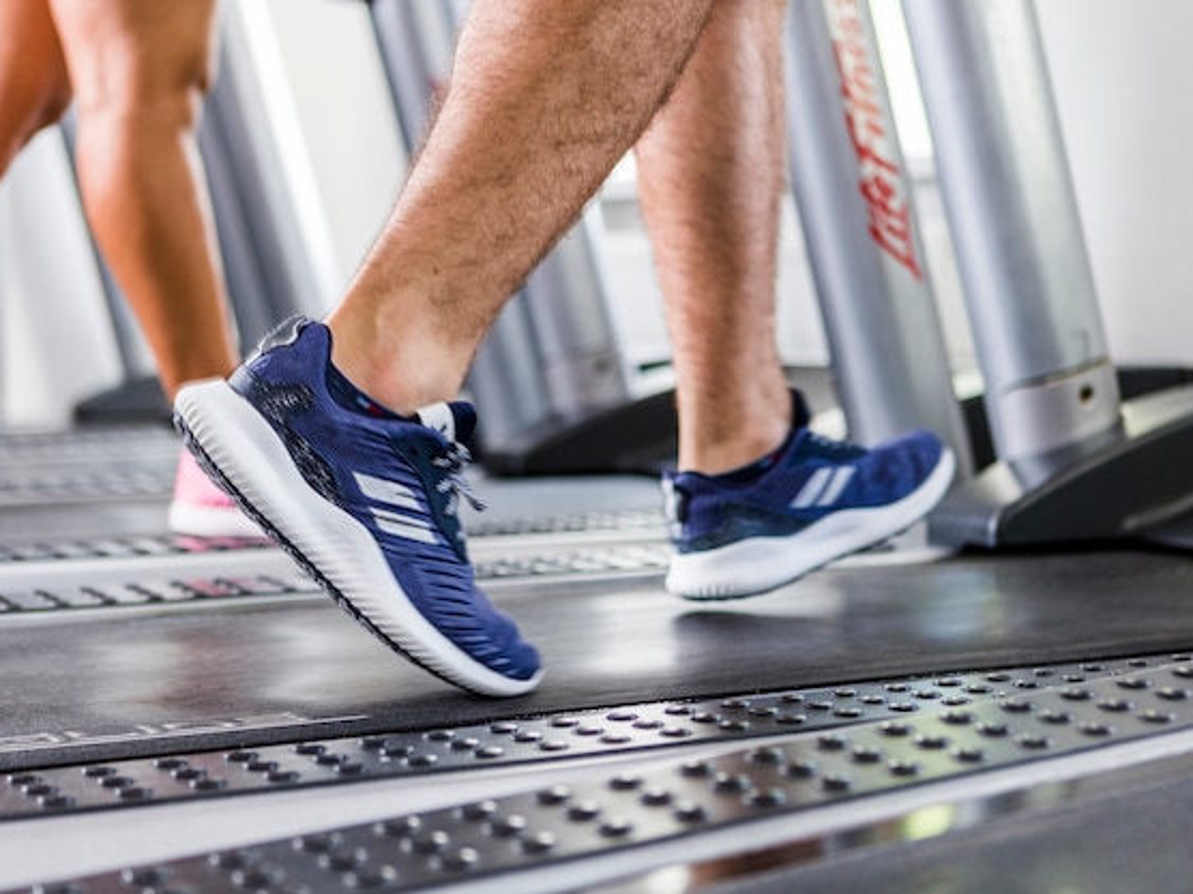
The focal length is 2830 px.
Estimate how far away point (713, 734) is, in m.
1.788
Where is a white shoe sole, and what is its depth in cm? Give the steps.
Location: (320, 534)
Endpoints: (179, 393), (483, 693)
Size in pixels = sqrt((483 - 179)^2 + (693 - 393)^2) = 427 px
Actual size ≈ 26.7 cm
Depth = focal length * actual size / size in pixels = 2830 * 26.7 / 427 = 177.0 cm
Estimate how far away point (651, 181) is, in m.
2.323
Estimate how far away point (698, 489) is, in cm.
229.3
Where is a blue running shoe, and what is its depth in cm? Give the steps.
Location: (359, 502)
Endpoints: (239, 369), (526, 691)
Size in pixels = sqrt((526 - 239)^2 + (691 - 369)^2) = 431 px
Actual size ≈ 27.3 cm
Depth = focal length * actual size / size in pixels = 2830 * 27.3 / 431 = 179.3 cm
